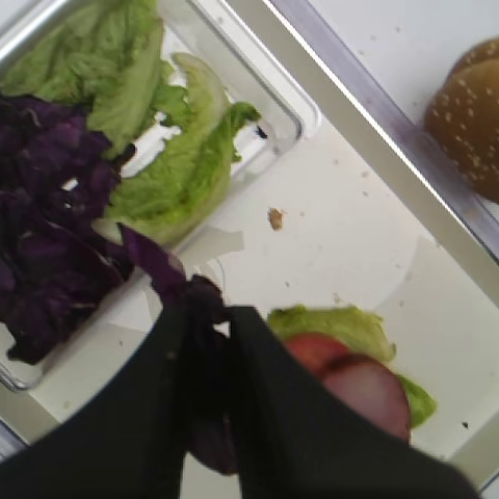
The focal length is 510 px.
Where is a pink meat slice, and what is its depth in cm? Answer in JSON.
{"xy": [362, 382], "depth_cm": 26.4}
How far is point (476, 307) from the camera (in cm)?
31.1
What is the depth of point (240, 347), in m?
0.096
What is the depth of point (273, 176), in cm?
29.5
